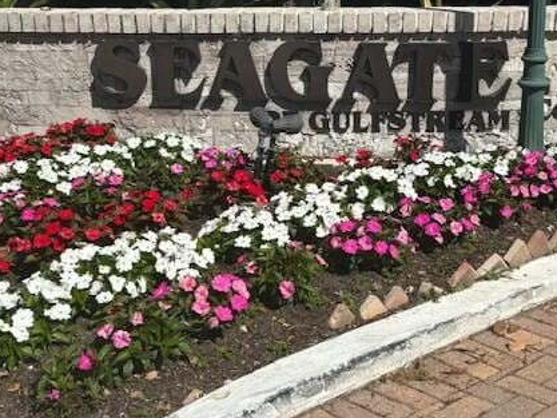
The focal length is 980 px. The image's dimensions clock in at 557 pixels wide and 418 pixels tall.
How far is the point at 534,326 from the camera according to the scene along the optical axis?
447cm

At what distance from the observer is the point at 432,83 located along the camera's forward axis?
21.2ft

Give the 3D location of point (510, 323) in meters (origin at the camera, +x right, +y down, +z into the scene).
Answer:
(1.06, 0.52, 4.49)

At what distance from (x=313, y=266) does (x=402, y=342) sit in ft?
1.94

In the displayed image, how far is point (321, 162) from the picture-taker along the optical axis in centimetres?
652

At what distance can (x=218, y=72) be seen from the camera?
6.51 metres

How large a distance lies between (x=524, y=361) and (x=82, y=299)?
1866 millimetres

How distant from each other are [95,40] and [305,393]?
368 cm

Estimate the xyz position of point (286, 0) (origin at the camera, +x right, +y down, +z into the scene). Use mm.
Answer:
(59, -1554, 7335)

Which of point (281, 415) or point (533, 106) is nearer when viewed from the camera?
point (281, 415)

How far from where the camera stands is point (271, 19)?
6.34 m

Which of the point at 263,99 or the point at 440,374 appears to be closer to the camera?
the point at 440,374

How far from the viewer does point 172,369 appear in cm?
383

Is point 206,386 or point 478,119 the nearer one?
point 206,386

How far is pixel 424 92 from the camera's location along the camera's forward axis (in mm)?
6491

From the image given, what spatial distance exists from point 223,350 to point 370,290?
0.87 metres

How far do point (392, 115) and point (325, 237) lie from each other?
212 centimetres

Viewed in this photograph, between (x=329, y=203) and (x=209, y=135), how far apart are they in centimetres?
205

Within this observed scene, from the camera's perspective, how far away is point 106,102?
264 inches

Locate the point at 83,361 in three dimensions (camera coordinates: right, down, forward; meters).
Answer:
(-0.72, 0.57, 3.61)

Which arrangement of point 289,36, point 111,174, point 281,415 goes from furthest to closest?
point 289,36 > point 111,174 > point 281,415

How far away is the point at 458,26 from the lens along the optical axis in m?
6.34

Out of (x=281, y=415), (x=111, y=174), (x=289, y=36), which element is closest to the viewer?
(x=281, y=415)
